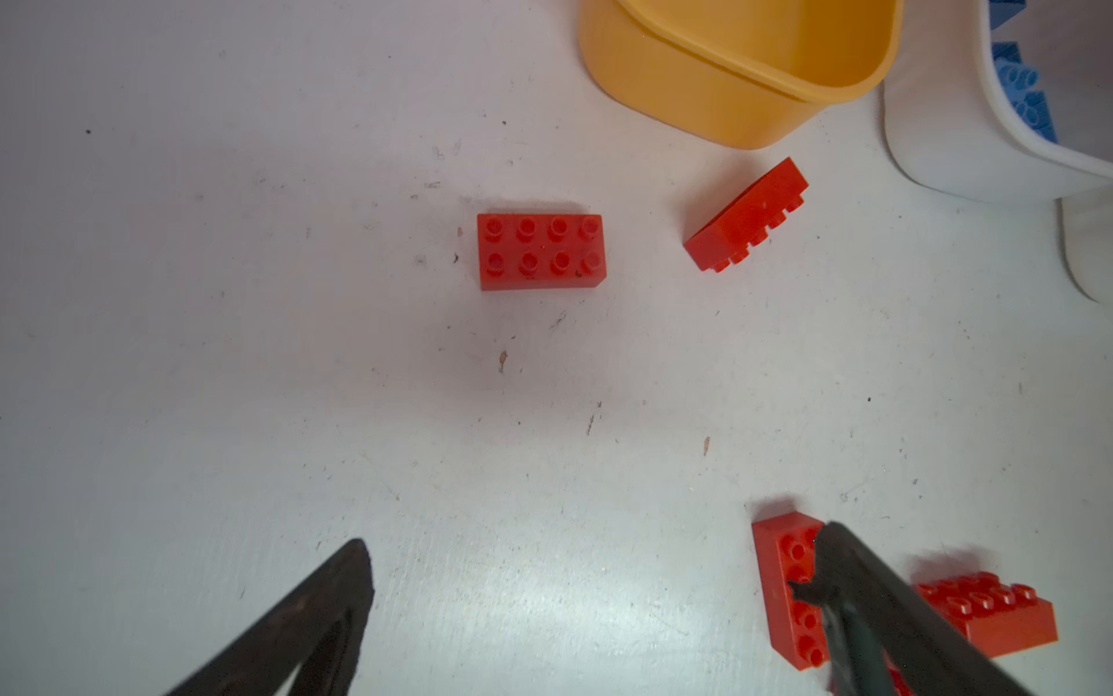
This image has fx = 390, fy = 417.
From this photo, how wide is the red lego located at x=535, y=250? Around 3.5cm across.
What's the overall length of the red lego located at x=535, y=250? 6.3cm, roughly.
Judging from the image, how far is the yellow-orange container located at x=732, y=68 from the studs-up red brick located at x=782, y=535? Approximately 21.6cm.
